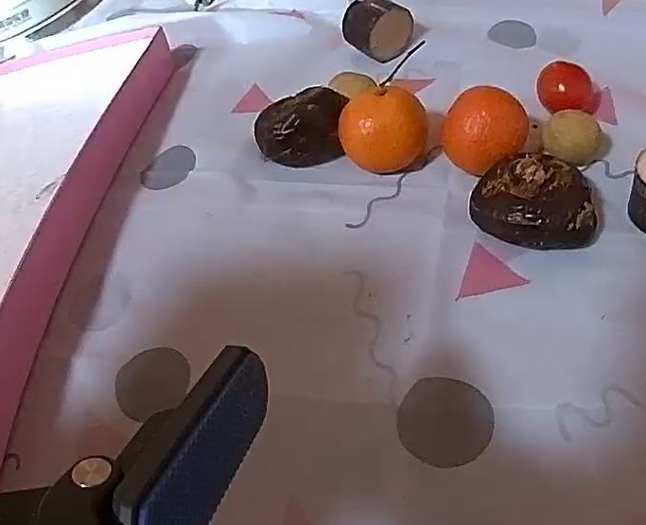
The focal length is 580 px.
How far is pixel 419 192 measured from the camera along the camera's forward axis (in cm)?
24.4

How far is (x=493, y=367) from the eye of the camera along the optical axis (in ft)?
0.599

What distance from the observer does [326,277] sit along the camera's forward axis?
0.725ft

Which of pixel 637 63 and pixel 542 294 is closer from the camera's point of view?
pixel 542 294

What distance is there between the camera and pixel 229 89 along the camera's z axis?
12.57 inches

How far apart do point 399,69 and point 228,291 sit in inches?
6.62

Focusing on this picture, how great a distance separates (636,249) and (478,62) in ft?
0.512

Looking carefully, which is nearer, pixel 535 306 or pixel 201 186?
pixel 535 306

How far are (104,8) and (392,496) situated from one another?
0.471 metres

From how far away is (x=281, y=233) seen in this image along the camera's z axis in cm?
24.1

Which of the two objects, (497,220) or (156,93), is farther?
(156,93)

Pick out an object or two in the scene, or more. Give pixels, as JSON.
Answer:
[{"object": "pink tray", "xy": [50, 177]}]

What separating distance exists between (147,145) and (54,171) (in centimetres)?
5.9

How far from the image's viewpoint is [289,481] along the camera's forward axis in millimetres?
170

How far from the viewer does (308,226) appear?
0.241 meters

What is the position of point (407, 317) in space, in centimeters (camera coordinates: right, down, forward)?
(2.9, 1.9, 20.2)

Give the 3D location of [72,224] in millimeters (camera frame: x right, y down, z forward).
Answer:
(-117, -13, 251)

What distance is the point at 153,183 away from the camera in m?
0.277
